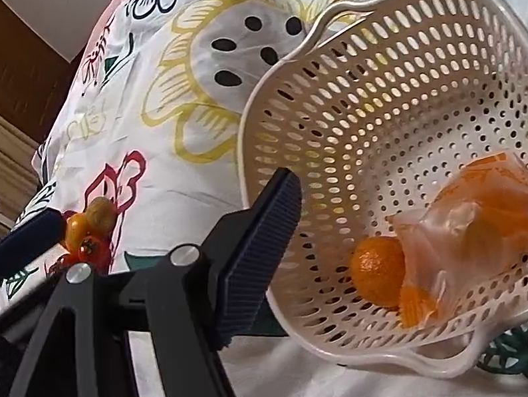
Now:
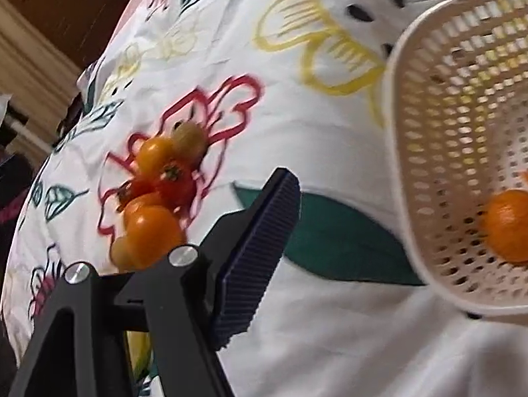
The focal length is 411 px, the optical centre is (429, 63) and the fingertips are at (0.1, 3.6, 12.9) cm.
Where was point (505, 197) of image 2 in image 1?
[365, 245]
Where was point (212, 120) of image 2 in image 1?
[118, 194]
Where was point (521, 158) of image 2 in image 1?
[390, 202]
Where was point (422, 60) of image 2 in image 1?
[272, 120]
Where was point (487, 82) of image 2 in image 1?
[348, 130]
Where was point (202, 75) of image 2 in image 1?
[110, 152]
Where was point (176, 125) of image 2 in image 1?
[93, 201]
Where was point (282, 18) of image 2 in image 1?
[161, 93]
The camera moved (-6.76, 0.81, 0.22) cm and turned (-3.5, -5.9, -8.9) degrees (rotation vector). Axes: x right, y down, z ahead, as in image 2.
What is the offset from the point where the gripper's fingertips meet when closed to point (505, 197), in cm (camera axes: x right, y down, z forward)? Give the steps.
Same point in image 1: (365, 245)
Lens distortion: too large to triangulate
Depth ≈ 21.1 cm
Right of the camera ≈ 4.1 cm
Down from the camera ≈ 7.3 cm
From the fingertips = (right, down, depth) − fingertips = (4.1, 7.3, 21.1) − (0.1, 3.6, 12.9) = (4.0, 3.7, 8.2) cm
If I closed now, would that point be between the fingertips? no
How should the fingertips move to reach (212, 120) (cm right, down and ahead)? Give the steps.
Same point in image 1: (118, 194)
Lens distortion: too large to triangulate
Depth ≈ 24.8 cm
Right of the camera ≈ -14.7 cm
Down from the camera ≈ 3.9 cm
From the fingertips = (right, down, depth) − fingertips = (-14.7, 3.9, 24.8) − (0.1, 3.6, 12.9) = (-14.8, 0.3, 11.9) cm
If I closed now, would that point be between the fingertips? no
